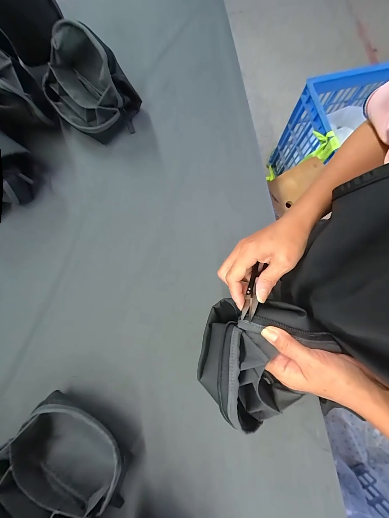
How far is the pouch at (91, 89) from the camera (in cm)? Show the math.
Endpoints: (61, 19), (130, 132)
True span ≈ 25.7 cm
Span in the image = √((130 − 61)² + (132 − 19)²) = 132 px
Focal length ≈ 220 px
Distance from the camera = focal length × true span / span in the image = 220 × 25.7 / 132 = 42.8 cm
